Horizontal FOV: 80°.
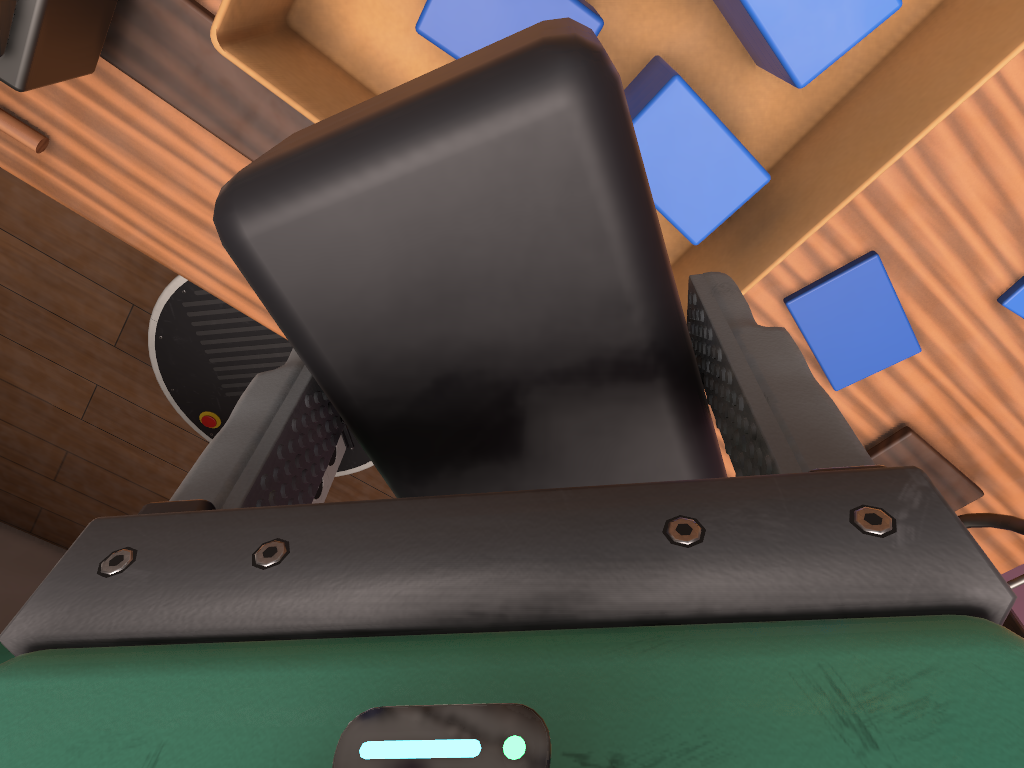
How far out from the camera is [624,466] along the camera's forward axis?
0.138 m

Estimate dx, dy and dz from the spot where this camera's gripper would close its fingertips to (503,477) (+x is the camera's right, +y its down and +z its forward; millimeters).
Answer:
(-4, 38, -23)

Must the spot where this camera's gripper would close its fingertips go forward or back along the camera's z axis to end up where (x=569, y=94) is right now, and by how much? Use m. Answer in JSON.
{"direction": "back", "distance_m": 0.069}

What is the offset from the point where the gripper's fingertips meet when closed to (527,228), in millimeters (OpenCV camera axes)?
(1, -11, -57)

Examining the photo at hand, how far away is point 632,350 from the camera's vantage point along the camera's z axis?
0.120m

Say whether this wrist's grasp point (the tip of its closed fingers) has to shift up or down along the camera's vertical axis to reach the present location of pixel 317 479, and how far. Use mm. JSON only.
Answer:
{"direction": "down", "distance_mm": 37}

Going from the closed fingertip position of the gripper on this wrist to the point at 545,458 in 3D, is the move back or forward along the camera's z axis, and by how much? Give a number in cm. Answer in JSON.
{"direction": "back", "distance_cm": 2.6}

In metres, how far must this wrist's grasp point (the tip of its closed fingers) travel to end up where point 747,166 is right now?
0.380

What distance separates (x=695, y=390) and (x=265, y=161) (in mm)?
96

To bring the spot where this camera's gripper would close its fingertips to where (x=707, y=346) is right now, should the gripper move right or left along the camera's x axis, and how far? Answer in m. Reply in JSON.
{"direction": "right", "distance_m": 0.041}

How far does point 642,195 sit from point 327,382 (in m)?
0.073

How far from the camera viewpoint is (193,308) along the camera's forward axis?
3.983ft

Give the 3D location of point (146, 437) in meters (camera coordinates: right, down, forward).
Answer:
(-1.069, 0.157, 1.790)

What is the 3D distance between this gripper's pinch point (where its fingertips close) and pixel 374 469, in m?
1.725

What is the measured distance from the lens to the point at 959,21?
44.9cm

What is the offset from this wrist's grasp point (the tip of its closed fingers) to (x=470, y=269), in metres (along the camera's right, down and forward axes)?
(-0.009, -0.005, -0.052)

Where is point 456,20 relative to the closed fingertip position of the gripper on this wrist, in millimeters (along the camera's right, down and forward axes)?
(-40, -231, 252)

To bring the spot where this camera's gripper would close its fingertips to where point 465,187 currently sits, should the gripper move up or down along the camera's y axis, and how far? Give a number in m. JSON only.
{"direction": "up", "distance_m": 0.017}

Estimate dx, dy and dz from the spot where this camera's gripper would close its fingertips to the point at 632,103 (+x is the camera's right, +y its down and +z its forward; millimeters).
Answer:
(93, -204, 316)

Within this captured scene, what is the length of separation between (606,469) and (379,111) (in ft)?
0.283
